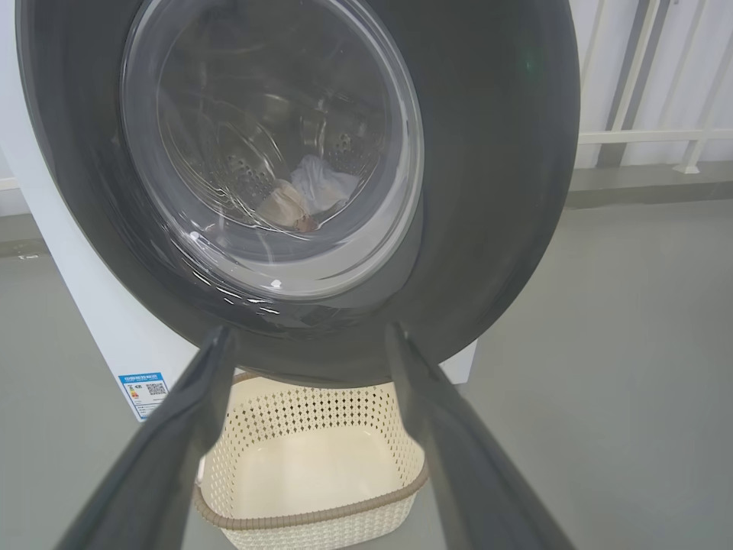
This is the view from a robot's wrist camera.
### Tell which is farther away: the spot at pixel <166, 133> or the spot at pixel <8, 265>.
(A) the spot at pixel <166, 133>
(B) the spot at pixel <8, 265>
(B)

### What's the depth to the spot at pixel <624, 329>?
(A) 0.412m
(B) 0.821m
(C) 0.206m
(B)

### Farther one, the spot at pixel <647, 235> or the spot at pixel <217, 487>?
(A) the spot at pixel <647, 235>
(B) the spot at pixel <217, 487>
(A)

